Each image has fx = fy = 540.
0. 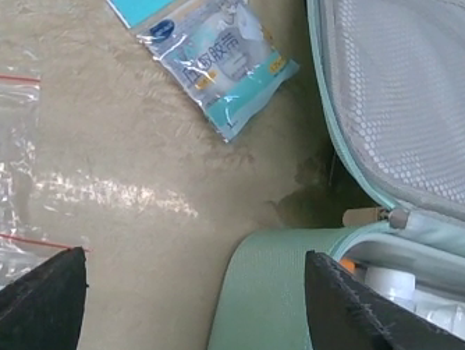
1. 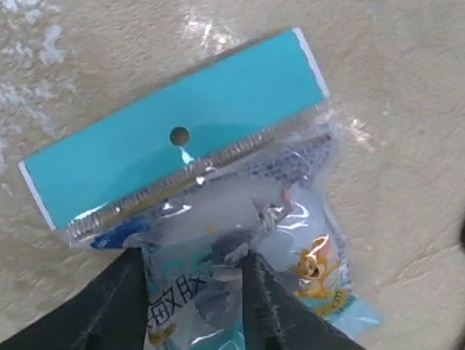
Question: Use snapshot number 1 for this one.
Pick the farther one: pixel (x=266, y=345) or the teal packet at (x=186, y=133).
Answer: teal packet at (x=186, y=133)

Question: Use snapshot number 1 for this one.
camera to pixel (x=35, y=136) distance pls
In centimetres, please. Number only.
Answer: 14

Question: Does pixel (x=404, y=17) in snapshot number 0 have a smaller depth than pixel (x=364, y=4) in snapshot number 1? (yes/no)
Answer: no

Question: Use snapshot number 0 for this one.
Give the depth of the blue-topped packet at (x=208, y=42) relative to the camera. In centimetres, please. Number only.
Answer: 30

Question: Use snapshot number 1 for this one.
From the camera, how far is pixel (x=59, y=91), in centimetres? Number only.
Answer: 13

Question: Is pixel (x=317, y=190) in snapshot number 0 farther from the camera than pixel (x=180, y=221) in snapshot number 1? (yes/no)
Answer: yes

